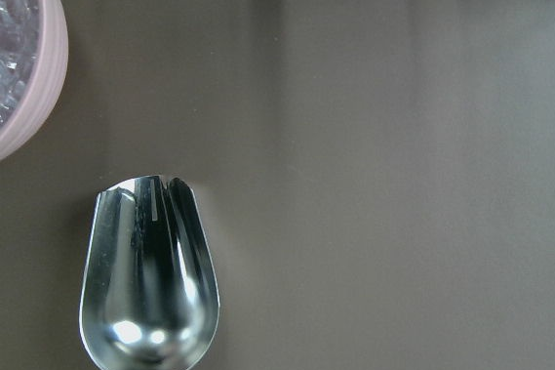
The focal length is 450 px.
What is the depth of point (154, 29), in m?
0.35
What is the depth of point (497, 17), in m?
0.37
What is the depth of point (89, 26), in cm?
35.2
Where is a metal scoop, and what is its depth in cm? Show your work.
Location: (150, 296)
Edges: (81, 298), (218, 313)
Span in the image = √((218 - 81)² + (313 - 298)²) = 138 px
Real span ≈ 9.9 cm
Depth = focal length × real span / span in the image = 450 × 9.9 / 138 = 32.3 cm
